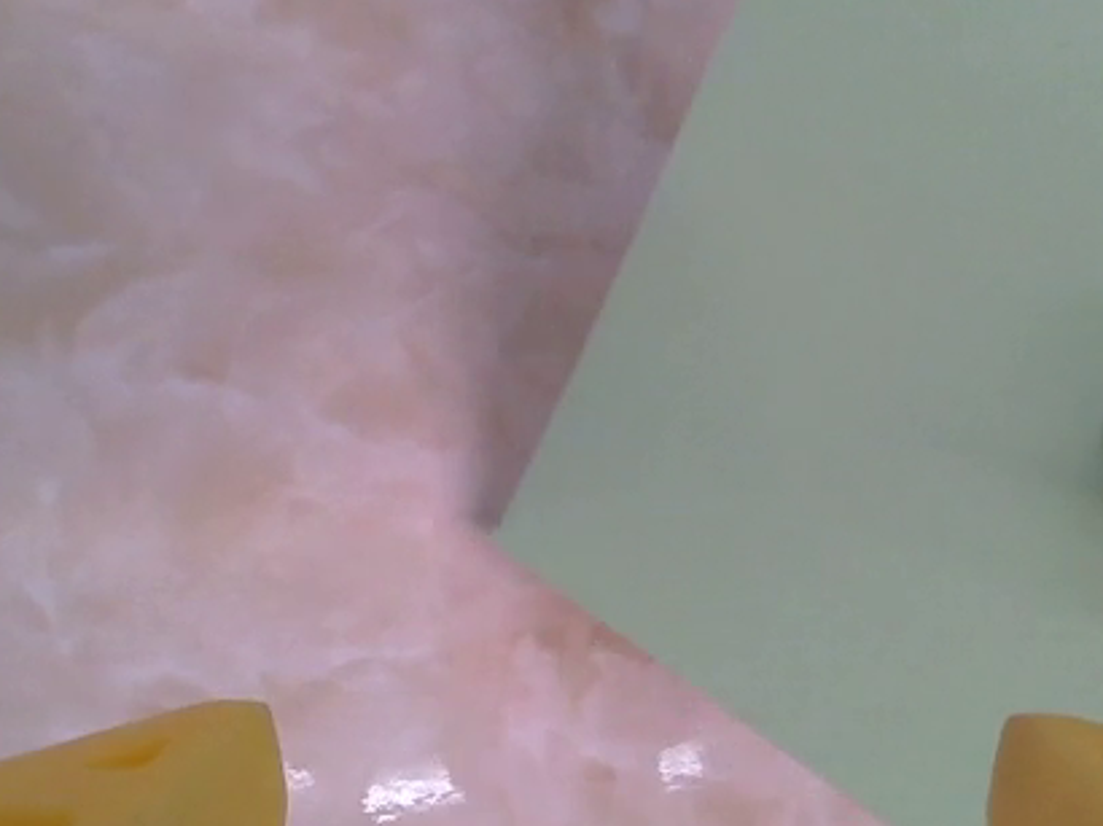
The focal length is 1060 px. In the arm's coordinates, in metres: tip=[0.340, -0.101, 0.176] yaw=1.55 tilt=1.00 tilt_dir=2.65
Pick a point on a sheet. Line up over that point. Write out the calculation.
Sheet: pixel (972, 313)
Where the gripper would land: (171, 784)
Offset right in the picture ≈ 0.099 m
Offset up in the picture ≈ 0.083 m
Picture right, in the arm's axes = (cos(yaw), sin(yaw)) = (cos(1.55), sin(1.55)) = (0.021, 1.000)
Picture up, in the arm's axes = (-sin(yaw), cos(yaw)) = (-1.000, 0.021)
Move = offset right × picture right + offset up × picture up = 0.099 × (0.021, 1.000) + 0.083 × (-1.000, 0.021) = (-0.081, 0.101) m
Target = tip + move = (0.340, -0.101) + (-0.081, 0.101) = (0.259, 0.000) m
Distance to move = √((-0.081)² + 0.101²) = 0.129 m
Lined up before moving (within 0.02 m)? 0.129 ≥ 0.02, so no
